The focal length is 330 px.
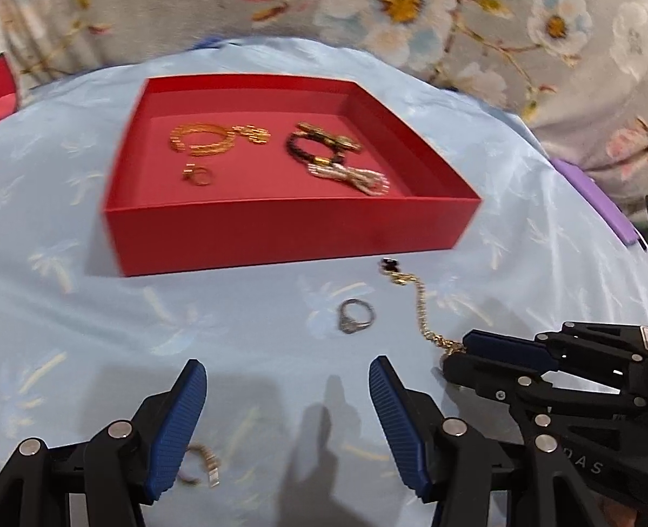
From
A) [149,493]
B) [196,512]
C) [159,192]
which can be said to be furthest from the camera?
[159,192]

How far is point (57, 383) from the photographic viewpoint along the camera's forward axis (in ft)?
0.37

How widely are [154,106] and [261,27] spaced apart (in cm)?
23.0

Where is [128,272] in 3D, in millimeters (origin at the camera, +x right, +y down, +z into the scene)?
(-110, 4, 165)

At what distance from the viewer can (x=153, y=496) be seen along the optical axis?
5.3 centimetres

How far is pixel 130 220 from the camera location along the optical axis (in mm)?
142

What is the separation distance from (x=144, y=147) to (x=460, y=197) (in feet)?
0.91

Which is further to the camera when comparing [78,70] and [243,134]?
[78,70]

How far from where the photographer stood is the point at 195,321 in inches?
6.33

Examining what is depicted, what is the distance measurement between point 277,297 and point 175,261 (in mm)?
61

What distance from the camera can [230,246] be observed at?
0.18 meters

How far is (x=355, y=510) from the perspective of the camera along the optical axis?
11.3cm

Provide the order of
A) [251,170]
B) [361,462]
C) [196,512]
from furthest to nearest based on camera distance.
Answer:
[251,170] > [361,462] > [196,512]

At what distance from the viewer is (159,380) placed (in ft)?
0.43

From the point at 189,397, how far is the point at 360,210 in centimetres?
13.8

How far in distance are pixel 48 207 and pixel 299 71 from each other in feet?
1.19

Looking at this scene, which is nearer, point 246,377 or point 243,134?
point 246,377

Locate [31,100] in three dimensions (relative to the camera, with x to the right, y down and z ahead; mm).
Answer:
(-418, -251, 299)

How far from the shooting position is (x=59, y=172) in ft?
0.73

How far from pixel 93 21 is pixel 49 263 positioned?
42.5cm

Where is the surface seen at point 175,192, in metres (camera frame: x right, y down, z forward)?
(-0.110, -0.054, 0.229)

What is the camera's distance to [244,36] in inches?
16.16

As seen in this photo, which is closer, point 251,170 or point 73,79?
point 251,170
